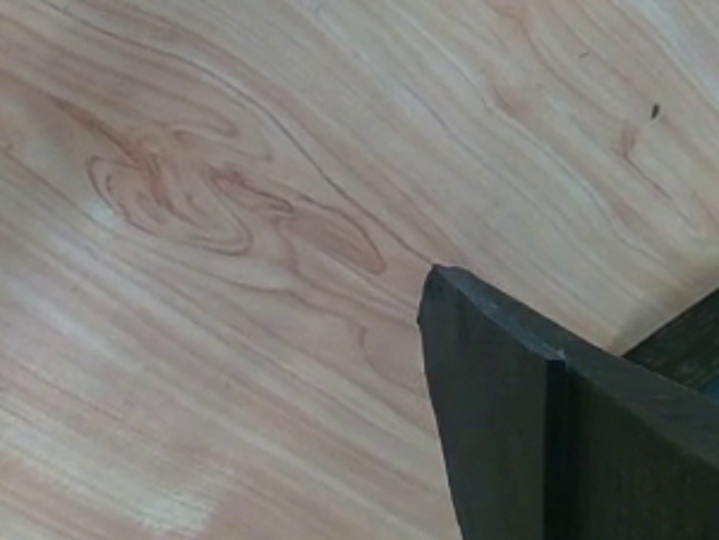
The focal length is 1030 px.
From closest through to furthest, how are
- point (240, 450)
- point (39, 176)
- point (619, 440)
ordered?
point (619, 440)
point (39, 176)
point (240, 450)

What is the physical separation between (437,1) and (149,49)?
7.4 cm

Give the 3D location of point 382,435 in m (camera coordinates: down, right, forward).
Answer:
(0.044, 0.005, 0.290)

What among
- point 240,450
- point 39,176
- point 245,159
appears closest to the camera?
point 39,176

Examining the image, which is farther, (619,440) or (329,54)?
(329,54)

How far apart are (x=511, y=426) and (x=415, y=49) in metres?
0.159

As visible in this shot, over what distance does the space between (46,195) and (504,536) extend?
0.485ft

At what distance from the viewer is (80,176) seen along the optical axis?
0.235 meters

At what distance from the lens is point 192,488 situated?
0.271 metres

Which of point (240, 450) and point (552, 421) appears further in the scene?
point (240, 450)

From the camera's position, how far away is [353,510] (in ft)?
0.961

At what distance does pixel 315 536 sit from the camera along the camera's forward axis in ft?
0.951

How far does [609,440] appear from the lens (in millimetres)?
96

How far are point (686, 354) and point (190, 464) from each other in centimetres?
13.8

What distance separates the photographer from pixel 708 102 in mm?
303

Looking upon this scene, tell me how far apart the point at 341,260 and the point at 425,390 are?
4.6cm

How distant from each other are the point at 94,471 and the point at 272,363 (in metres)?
0.052

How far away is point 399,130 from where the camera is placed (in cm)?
26.6

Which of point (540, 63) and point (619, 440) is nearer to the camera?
point (619, 440)

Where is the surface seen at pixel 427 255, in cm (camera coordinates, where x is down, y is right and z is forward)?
(-0.4, 1.7, 28.0)

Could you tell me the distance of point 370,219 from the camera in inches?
10.62

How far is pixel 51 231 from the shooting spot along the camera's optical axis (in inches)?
9.28

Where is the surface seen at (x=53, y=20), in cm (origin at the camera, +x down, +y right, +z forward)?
(-5.6, -6.9, 22.2)
